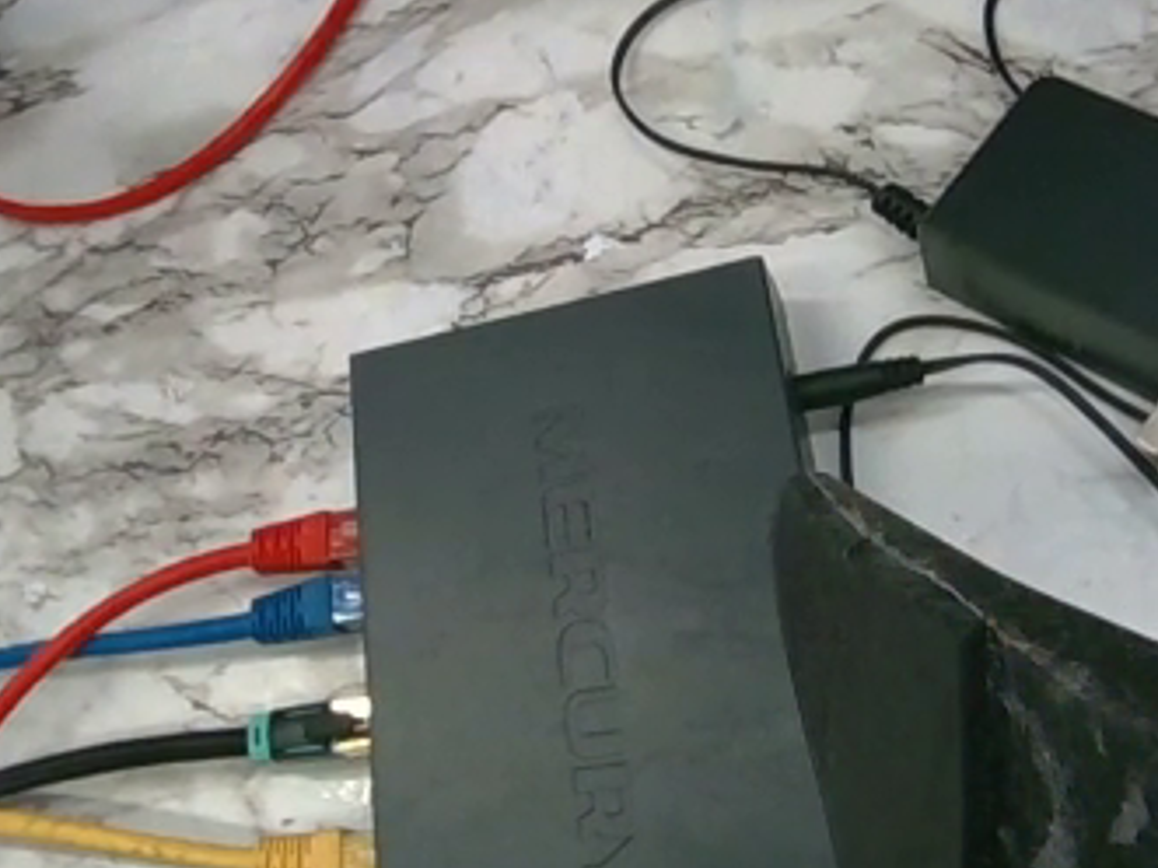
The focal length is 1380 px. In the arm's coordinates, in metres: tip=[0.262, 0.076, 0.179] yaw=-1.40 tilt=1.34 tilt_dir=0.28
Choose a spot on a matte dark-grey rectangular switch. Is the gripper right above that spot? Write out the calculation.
Matte dark-grey rectangular switch: pixel (603, 740)
Where the gripper would land: (694, 717)
Error right in the image ≈ -0.019 m
Error up in the image ≈ -0.004 m
Image right, in the arm's axes = (cos(yaw), sin(yaw)) = (cos(-1.40), sin(-1.40)) = (0.170, -0.985)
Image up, in the arm's axes = (-sin(yaw), cos(yaw)) = (0.985, 0.170)
Move = error right × image right + error up × image up = -0.019 × (0.170, -0.985) + (-0.004) × (0.985, 0.170) = (-0.007, 0.018) m
New position = tip + move = (0.262, 0.076) + (-0.007, 0.018) = (0.255, 0.094) m
Length of the move = √((-0.007)² + 0.018²) = 0.019 m
Lined up (within 0.02 m)? 0.019 < 0.02, so yes
